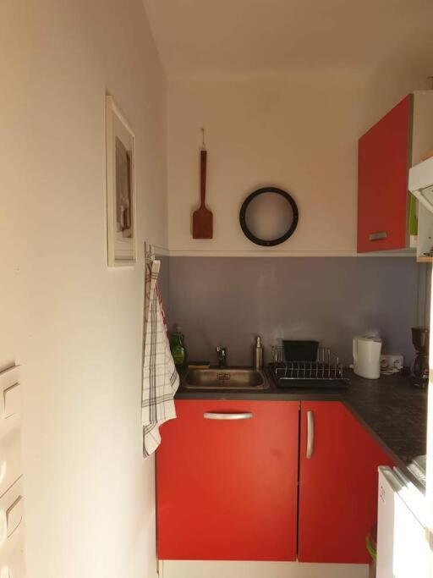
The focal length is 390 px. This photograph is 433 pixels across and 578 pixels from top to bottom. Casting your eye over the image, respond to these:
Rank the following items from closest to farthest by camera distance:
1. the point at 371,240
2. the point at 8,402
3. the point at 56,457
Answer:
the point at 8,402
the point at 56,457
the point at 371,240

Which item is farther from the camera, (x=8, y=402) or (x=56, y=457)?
(x=56, y=457)

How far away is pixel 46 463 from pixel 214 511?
1441 millimetres

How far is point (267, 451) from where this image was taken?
187 centimetres

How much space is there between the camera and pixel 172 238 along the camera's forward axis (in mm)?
2340

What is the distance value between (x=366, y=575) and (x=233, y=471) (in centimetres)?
82

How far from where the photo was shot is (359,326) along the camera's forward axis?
2334 mm

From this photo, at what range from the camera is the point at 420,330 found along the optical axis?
2.02 metres

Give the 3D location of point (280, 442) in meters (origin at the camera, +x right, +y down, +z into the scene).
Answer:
(0.30, 0.72, 1.86)

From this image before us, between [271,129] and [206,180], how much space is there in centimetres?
47

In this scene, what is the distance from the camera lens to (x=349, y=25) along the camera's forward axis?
176 cm

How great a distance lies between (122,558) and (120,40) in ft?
5.39

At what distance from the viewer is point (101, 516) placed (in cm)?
103

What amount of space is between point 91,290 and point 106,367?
0.80 ft

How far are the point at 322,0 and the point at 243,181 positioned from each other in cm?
94

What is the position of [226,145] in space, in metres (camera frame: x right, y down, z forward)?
(0.06, -0.84, 2.30)

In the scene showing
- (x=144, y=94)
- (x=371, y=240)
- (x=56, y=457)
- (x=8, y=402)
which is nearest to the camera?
(x=8, y=402)

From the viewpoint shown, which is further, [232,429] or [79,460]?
[232,429]

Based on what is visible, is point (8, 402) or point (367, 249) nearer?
point (8, 402)

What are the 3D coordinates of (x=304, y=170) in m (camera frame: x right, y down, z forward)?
(0.51, -0.69, 2.30)

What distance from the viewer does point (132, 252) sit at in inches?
52.9

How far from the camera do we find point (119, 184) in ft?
3.88

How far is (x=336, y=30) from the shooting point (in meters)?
1.80
